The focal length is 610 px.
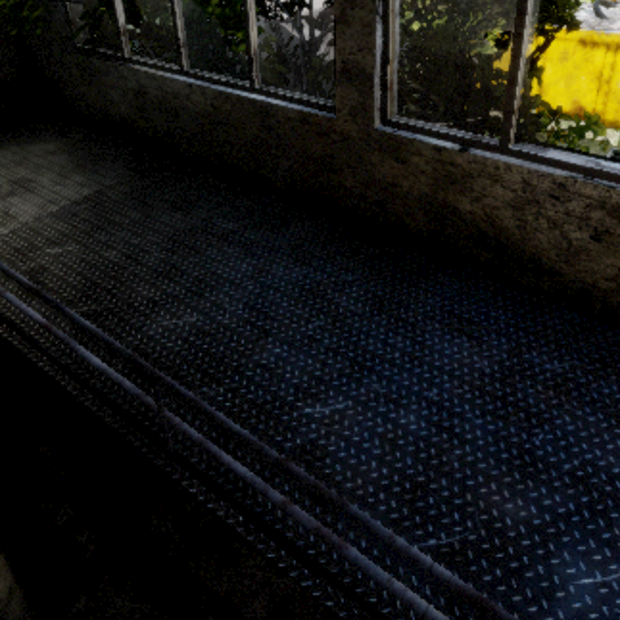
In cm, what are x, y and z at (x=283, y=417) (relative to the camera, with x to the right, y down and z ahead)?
(-15, 57, 355)

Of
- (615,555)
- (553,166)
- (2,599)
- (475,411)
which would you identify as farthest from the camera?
(2,599)

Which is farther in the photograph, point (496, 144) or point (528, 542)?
point (496, 144)

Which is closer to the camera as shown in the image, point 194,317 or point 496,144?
point 496,144

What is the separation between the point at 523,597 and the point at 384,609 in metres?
0.57

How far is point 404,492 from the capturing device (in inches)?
125

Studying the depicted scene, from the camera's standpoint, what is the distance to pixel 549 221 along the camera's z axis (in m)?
3.93

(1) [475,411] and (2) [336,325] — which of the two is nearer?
(1) [475,411]

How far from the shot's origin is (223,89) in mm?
5215

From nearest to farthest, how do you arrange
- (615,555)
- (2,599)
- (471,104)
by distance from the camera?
(615,555) < (2,599) < (471,104)

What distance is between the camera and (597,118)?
6.43 m

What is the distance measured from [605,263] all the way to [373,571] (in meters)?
2.46

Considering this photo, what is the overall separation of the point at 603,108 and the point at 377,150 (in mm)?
14929

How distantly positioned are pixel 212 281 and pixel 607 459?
272 centimetres

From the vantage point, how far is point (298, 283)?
4494mm

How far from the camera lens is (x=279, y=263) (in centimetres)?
469

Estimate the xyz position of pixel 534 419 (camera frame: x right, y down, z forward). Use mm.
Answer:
(1203, 557, 3486)

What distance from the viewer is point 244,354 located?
3.95 m

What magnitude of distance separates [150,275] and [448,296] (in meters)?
2.19

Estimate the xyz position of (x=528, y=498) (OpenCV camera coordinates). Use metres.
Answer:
(1.03, 0.86, 3.13)

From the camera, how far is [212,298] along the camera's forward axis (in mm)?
4389

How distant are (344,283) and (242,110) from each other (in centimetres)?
189

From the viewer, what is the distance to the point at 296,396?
12.0 feet
